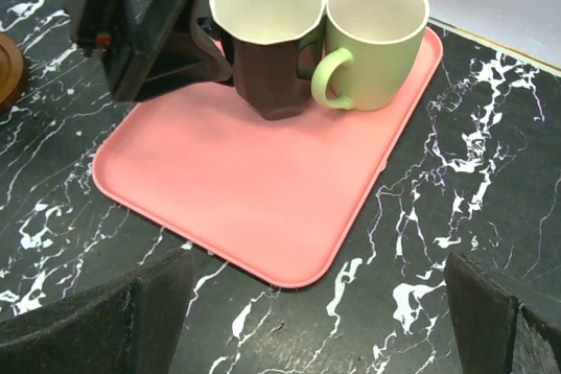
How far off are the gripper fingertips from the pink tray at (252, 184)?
10.0 in

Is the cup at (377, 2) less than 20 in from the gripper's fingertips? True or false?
True

